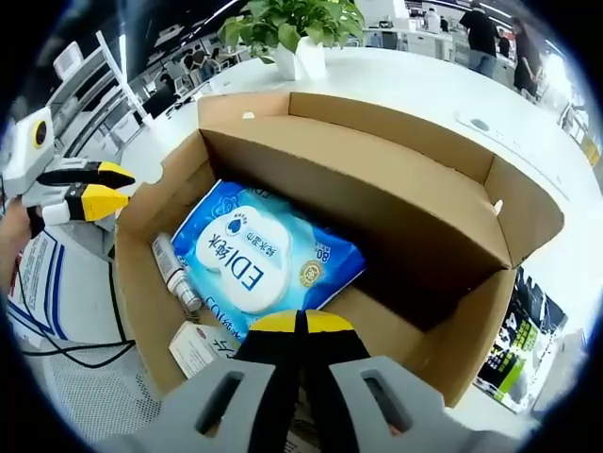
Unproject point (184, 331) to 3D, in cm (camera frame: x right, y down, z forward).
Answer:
(-7.4, 6.9, 9.5)

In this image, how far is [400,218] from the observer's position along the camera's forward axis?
8.8cm

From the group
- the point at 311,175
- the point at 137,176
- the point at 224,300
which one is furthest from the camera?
the point at 137,176

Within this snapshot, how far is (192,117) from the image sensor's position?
21.56 inches

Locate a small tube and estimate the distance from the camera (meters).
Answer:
(174, 270), 0.166 meters

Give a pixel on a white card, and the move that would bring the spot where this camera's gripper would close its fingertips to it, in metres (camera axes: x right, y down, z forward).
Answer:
(197,347), offset (-0.073, 0.018, -0.040)

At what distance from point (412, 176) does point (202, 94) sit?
101.9 cm

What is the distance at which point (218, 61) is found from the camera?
3.640 meters

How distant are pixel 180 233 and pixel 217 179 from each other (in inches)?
3.52

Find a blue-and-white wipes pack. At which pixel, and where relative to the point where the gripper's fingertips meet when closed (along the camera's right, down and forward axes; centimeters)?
(250, 255), offset (-5.1, -3.0, 2.2)

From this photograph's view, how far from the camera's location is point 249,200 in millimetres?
181

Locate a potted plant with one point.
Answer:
(296,33)

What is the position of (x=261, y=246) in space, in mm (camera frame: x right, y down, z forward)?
(-31, 18, 150)

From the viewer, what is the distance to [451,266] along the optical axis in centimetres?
7.8

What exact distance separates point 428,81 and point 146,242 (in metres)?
0.648

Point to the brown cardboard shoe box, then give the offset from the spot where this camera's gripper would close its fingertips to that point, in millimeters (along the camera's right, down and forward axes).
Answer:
[452,282], offset (73, -22, -44)

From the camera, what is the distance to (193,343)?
0.090 meters

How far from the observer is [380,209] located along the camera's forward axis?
3.74 inches

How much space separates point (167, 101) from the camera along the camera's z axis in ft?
5.731

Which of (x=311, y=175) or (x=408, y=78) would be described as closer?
(x=311, y=175)

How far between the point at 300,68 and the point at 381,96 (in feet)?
0.845

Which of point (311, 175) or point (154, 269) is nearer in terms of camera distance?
point (311, 175)
